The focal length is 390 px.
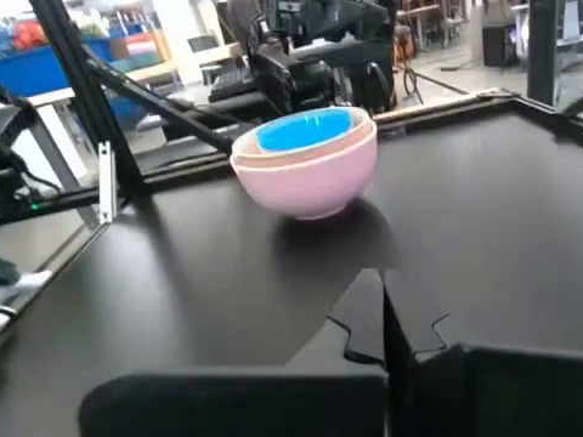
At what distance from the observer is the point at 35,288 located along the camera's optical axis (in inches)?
19.37

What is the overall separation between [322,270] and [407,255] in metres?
0.084

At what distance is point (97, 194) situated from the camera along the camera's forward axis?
686 mm

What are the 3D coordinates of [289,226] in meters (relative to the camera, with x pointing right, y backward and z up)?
(-0.001, -0.479, -0.010)

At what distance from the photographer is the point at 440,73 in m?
3.687

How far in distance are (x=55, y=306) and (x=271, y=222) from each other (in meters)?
0.253

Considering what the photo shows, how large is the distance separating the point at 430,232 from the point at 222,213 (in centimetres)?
28.7

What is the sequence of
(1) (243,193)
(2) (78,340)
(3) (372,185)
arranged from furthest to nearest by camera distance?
1. (1) (243,193)
2. (3) (372,185)
3. (2) (78,340)

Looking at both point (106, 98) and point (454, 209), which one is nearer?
point (454, 209)

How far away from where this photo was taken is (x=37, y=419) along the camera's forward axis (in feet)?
1.025

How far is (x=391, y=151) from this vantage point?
2.013 ft

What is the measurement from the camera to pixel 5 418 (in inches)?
12.70

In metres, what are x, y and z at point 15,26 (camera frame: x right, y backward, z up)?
(-1.315, -2.001, 0.922)

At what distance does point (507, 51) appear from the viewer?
3379mm

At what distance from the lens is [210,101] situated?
1109 millimetres

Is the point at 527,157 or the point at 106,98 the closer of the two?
the point at 527,157

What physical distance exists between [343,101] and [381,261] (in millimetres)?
503
